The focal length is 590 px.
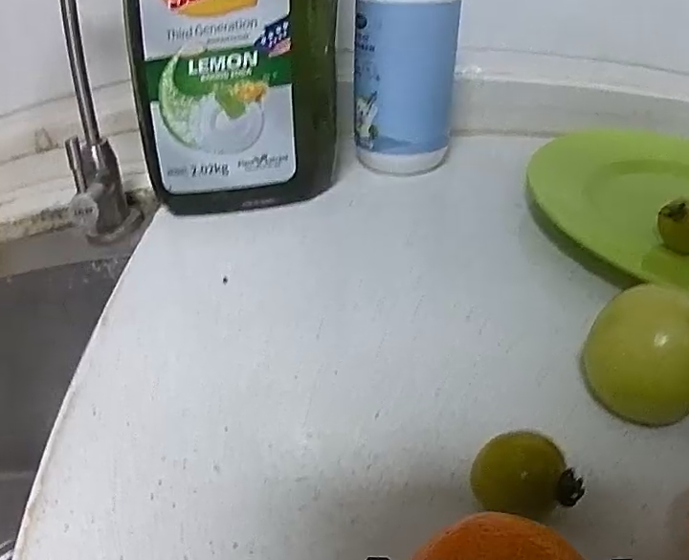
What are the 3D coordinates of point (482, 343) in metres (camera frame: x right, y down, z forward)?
(0.055, 0.025, 0.230)

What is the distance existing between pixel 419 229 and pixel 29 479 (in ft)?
1.333

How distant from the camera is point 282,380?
0.222 m

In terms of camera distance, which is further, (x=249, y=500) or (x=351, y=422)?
(x=351, y=422)

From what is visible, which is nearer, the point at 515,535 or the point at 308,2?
the point at 515,535

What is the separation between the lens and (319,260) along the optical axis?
0.951ft

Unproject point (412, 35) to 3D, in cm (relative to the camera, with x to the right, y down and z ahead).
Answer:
(3.0, -13.8, 31.0)

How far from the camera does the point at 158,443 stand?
0.202 meters

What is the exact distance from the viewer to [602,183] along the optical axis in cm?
33.3

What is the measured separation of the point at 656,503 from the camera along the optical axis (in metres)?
0.159

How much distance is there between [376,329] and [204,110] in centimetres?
15.4

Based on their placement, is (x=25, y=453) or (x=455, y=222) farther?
(x=25, y=453)

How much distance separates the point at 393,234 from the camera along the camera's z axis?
1.002 ft

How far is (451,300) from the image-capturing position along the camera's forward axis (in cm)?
25.5

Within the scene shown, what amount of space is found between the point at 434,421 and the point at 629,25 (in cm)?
35.1

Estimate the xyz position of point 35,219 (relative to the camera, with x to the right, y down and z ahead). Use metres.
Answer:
(-0.232, -0.057, 0.398)

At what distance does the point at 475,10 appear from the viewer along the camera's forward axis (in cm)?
38.5

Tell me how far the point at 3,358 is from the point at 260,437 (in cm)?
30.3

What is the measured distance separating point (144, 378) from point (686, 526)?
0.210 meters

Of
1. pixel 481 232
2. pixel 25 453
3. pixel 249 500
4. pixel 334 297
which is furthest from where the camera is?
pixel 25 453

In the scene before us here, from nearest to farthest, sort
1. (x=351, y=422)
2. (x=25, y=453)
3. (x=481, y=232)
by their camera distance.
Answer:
(x=351, y=422), (x=481, y=232), (x=25, y=453)

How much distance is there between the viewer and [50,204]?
1.320 ft

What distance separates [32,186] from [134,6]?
0.713ft
